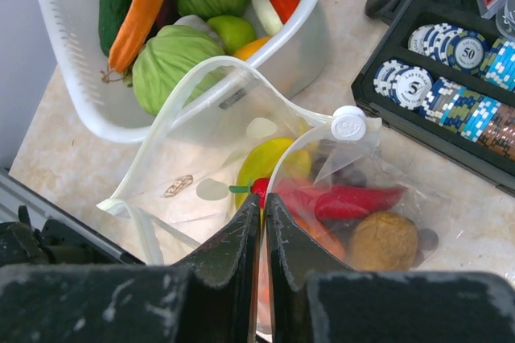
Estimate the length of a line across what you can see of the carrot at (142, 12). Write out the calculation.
Physical size ≈ 2.9 cm
Edge pixels: (130, 7), (156, 18)
Apparent size = √((156 - 130)² + (18 - 7)²) = 28 px
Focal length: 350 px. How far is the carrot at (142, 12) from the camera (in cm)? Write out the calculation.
Distance from the camera = focal length · physical size / apparent size = 350 · 2.9 / 28 = 36.2 cm
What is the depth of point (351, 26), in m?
0.42
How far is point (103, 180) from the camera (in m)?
0.51
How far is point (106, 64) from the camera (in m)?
0.40
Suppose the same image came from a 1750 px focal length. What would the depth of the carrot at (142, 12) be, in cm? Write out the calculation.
Distance from the camera = focal length · physical size / apparent size = 1750 · 2.9 / 28 = 181.2 cm
